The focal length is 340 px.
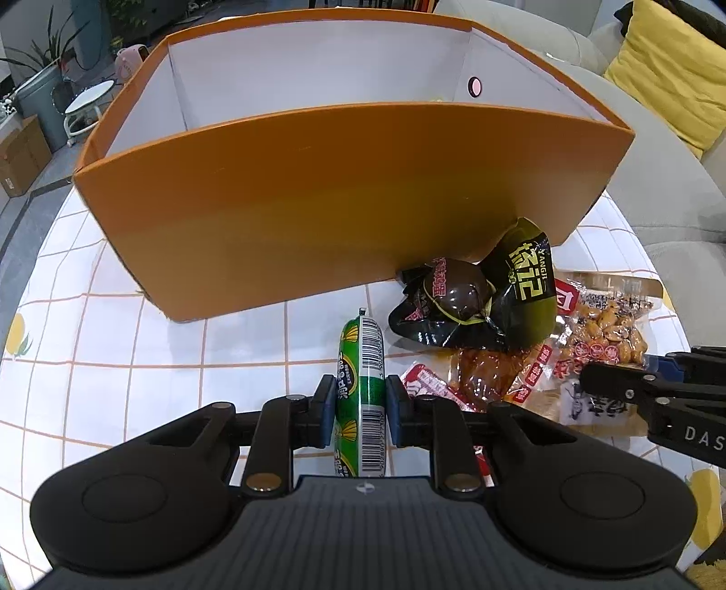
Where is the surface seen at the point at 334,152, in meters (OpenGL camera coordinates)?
(-0.011, 0.055, -0.114)

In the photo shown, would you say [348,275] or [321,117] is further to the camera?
[348,275]

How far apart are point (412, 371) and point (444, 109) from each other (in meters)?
0.124

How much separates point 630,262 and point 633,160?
0.282 metres

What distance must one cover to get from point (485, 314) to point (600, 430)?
0.100m

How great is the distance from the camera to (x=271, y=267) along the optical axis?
162mm

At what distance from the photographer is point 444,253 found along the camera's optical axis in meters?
0.197

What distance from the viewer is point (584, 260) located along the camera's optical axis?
23.3 centimetres

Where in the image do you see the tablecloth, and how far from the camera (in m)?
(136, 354), 0.165 m

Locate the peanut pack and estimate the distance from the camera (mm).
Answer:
(608, 331), 167 mm

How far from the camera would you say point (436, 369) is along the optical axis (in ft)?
0.559

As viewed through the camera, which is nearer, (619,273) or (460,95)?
(619,273)

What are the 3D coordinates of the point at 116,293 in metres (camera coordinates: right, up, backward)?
(-0.166, 0.006, -0.182)

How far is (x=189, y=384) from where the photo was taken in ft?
0.531

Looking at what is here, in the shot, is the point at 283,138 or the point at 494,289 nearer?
the point at 283,138

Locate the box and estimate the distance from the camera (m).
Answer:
[340, 204], 0.138 m

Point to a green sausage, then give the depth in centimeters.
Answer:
[361, 377], 14.0 centimeters

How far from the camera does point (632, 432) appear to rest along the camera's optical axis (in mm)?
141

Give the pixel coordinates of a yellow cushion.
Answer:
(667, 68)

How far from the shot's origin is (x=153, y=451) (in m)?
0.061

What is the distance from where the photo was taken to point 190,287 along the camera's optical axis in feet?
0.506

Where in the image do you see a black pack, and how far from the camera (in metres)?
(477,300), 0.165 metres

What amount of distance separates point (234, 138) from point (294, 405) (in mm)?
89
